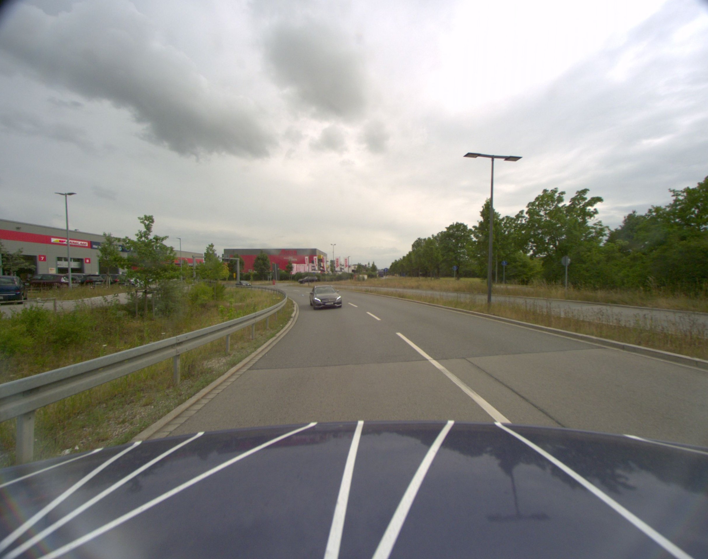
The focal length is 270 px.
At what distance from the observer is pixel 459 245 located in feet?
167

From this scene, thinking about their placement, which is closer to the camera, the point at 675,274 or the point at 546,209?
the point at 675,274

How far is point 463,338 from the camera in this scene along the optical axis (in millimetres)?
7377

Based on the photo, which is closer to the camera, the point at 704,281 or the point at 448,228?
the point at 704,281

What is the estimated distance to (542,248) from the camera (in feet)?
78.9

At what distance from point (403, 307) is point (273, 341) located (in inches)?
341

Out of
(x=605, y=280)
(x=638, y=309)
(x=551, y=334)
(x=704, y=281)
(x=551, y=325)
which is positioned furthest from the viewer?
(x=605, y=280)

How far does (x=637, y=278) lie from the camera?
595 inches

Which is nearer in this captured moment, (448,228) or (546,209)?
(546,209)

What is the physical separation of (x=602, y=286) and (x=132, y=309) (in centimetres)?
2986

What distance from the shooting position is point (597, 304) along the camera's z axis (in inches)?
493

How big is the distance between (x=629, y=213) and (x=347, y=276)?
57354 mm

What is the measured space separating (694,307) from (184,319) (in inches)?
956

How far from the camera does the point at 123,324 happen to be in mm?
13436

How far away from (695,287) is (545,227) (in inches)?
374

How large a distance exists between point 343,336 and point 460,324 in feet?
13.6

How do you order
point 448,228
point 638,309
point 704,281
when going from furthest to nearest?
point 448,228 → point 704,281 → point 638,309

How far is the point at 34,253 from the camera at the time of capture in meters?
31.3

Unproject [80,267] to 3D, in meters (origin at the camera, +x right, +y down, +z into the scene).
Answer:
(-36.07, -1.54, 36.53)

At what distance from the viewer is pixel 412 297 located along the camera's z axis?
19.5 m

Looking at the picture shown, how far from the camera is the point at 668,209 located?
1768 centimetres

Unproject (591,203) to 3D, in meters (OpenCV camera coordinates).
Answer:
(20.30, -6.46, 22.28)

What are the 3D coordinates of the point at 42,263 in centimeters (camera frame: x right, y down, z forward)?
(-3586, -172, 3206)
